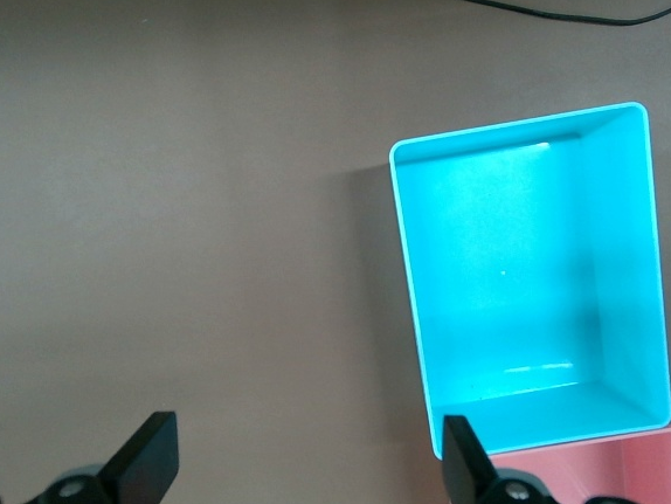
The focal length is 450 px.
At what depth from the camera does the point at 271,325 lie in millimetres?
539

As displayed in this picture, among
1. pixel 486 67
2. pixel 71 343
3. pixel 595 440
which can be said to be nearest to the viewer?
pixel 595 440

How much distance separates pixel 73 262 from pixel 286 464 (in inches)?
14.01

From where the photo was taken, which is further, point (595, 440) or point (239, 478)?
point (239, 478)

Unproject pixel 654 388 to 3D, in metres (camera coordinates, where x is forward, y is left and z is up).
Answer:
(0.455, -0.330, -0.142)

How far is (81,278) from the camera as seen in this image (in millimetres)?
539

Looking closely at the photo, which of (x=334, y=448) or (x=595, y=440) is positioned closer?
(x=595, y=440)

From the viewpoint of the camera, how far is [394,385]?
0.54 metres

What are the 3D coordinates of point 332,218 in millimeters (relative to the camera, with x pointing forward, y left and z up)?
(525, 3, 39)

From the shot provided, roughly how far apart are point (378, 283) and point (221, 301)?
186mm

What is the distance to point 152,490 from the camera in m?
0.13

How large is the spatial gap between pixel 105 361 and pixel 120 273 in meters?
0.11

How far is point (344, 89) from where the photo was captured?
511mm

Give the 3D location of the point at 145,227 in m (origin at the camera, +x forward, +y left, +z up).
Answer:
(0.531, 0.222, 0.029)

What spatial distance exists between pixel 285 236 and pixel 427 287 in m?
0.18

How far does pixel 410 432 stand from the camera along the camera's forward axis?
549 millimetres

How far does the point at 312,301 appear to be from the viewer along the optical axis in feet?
1.76

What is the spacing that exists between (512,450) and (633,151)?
1.049ft

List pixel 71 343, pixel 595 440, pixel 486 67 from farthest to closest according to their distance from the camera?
pixel 71 343
pixel 486 67
pixel 595 440

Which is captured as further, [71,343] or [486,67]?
[71,343]

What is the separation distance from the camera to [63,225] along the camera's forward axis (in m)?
0.53

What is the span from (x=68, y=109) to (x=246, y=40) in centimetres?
21.8

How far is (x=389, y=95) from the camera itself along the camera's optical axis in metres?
0.51
